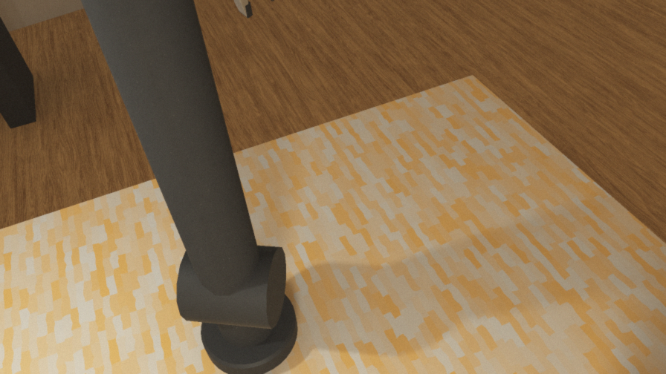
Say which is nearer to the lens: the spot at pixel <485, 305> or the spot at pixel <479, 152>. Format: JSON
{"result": "spot at pixel <485, 305>"}
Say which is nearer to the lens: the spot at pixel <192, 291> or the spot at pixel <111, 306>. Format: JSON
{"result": "spot at pixel <192, 291>"}
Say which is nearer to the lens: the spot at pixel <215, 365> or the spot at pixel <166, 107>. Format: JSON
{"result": "spot at pixel <166, 107>"}
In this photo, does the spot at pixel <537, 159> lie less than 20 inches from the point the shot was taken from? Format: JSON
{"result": false}
